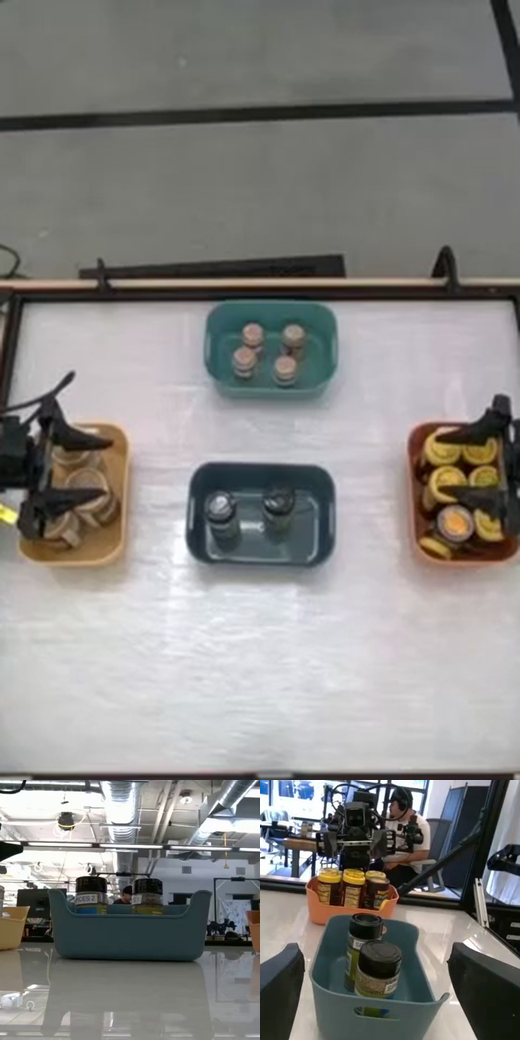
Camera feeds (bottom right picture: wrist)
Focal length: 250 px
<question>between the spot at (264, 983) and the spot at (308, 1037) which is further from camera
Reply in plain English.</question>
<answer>The spot at (308, 1037), by depth.</answer>
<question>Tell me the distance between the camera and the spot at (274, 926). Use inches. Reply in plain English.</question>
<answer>About 19.7 inches from the camera.</answer>
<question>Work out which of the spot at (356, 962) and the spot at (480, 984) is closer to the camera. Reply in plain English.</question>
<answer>the spot at (480, 984)</answer>
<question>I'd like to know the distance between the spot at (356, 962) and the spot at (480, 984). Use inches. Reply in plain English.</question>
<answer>Somewhere around 10.6 inches.</answer>
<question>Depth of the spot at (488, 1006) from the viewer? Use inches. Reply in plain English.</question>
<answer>Close to 3.3 inches.</answer>
